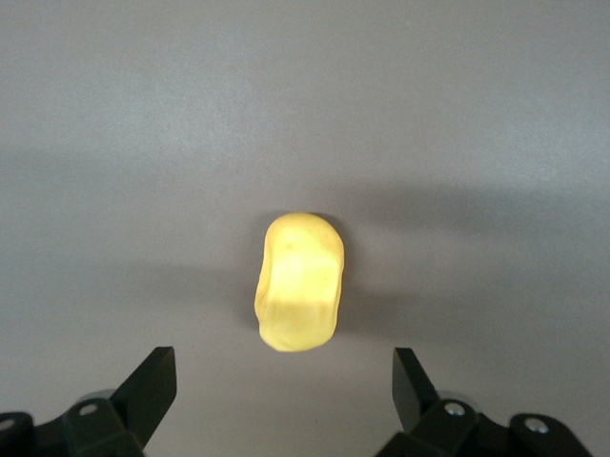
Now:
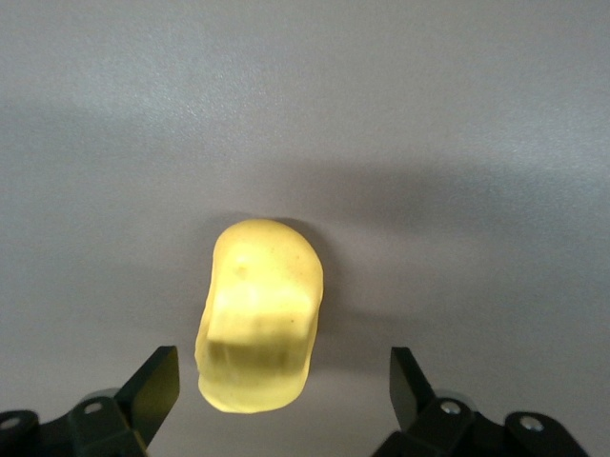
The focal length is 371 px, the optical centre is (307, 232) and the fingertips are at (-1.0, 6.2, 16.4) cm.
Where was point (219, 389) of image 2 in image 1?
[276, 333]
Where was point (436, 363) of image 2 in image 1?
[442, 335]
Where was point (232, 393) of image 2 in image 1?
[285, 335]
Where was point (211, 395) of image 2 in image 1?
[269, 337]
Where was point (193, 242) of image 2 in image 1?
[246, 234]
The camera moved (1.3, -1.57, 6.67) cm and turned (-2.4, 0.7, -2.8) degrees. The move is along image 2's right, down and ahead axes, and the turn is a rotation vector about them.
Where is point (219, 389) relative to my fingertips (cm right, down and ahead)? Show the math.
Match in image 1: (276, 333)
Lens distortion: small
Without the rotation = (276, 333) rotated by (2.4, -0.7, 2.8) degrees = (267, 315)
Disparity in y = 315 − 389 = -74 px
Pixels from centre = 315 − 232 = 83 px
Depth = (focal length × move down − pixels from centre × move ahead) ÷ disparity = (371 × (-1.57) − 83 × 6.67) ÷ (-74) = (-582.47 − 553.61) ÷ (-74) = -1136.08 ÷ (-74) = 15.4 cm
Right of the camera = (x − centre x) × depth ÷ focal length = (219 − 307) × 15.4 ÷ 371 = -3.7 cm
Down from the camera = (y − centre y) × depth ÷ focal length = (389 − 232) × 15.4 ÷ 371 = 6.5 cm
Offset = (right, down, depth) − fingertips = (-3.7, 6.5, 15.4) − (-1.0, 6.2, 16.4) = (-2.7, 0.3, -1.0) cm
Between the fingers? maybe
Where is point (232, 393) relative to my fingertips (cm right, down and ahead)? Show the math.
Match in image 1: (285, 335)
Lens distortion: small
Without the rotation = (285, 335) rotated by (2.4, -0.7, 2.8) degrees = (276, 317)
Disparity in y = 317 − 393 = -76 px
Pixels from centre = 317 − 232 = 85 px
Depth = (focal length × move down − pixels from centre × move ahead) ÷ disparity = (371 × (-1.57) − 85 × 6.67) ÷ (-76) = (-582.47 − 566.95) ÷ (-76) = -1149.42 ÷ (-76) = 15.1 cm
Right of the camera = (x − centre x) × depth ÷ focal length = (232 − 307) × 15.1 ÷ 371 = -3.1 cm
Down from the camera = (y − centre y) × depth ÷ focal length = (393 − 232) × 15.1 ÷ 371 = 6.6 cm
Offset = (right, down, depth) − fingertips = (-3.1, 6.6, 15.1) − (-1.0, 6.2, 16.4) = (-2.1, 0.4, -1.3) cm
Between the fingers? maybe
